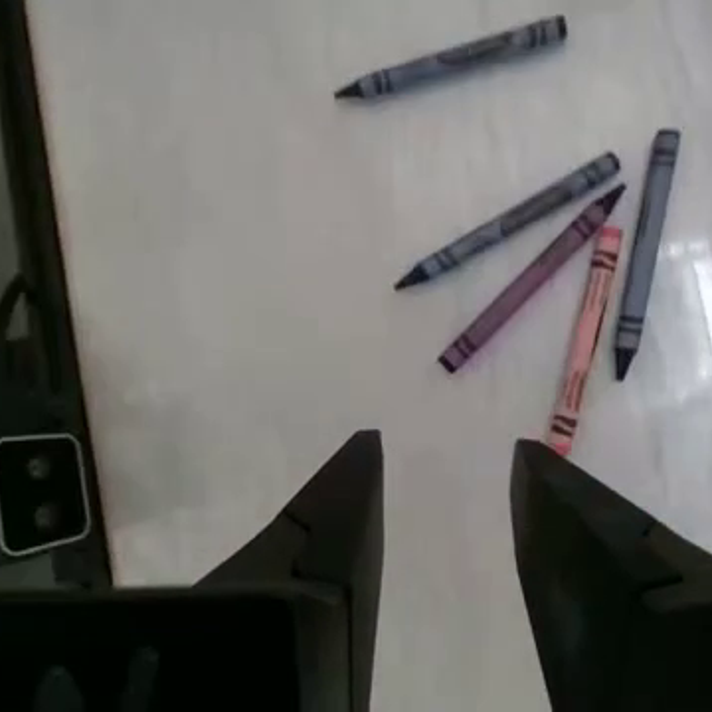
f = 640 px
[request] If the dark blue-grey wax stick at (455, 62) is nudged a bit to the right in the camera view, does the horizontal gap between it and the dark blue stick at (639, 254) shrink?
A: yes B: no
[reply] A
[request] If the wrist turned the camera toward the salmon-pink stick at (584, 343), would it be turning left or right?
A: left B: right
[reply] B
[request] After a quarter turn counterclockwise, is the dark blue stick at (639, 254) above or below the purple stick at (531, 281)?
A: below B: above
[reply] B
[request] Which way would a fan aimed from the salmon-pink stick at (584, 343) at the dark blue-grey wax stick at (455, 62) push the air, left or right as seen by the camera?
A: left B: right
[reply] A
[request] If you push the purple stick at (531, 281) sideways from its left side, as seen from the camera, does it move toward the gripper or away from the gripper?
A: away from the gripper B: toward the gripper
[reply] A
